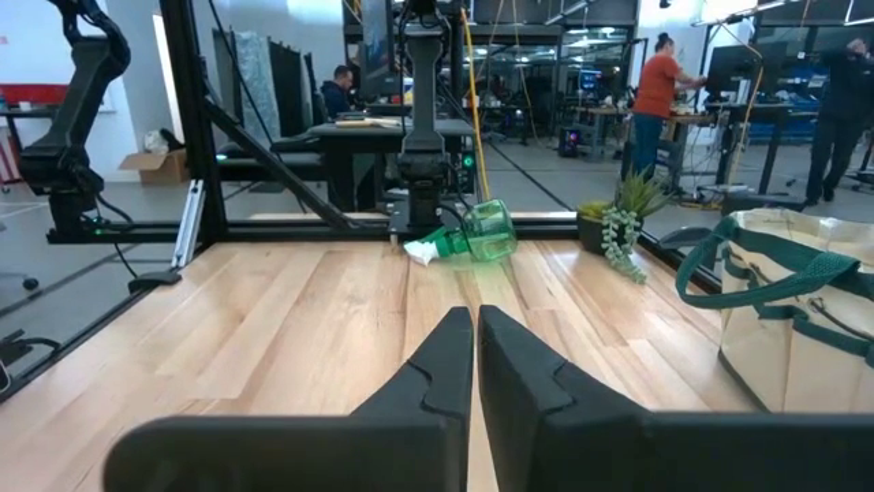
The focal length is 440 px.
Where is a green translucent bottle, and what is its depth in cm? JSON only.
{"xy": [484, 237], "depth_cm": 67.6}
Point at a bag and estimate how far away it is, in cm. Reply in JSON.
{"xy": [794, 301], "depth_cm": 29.3}
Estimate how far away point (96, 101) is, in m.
0.753
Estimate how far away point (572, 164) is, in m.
5.582
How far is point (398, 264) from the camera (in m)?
0.664
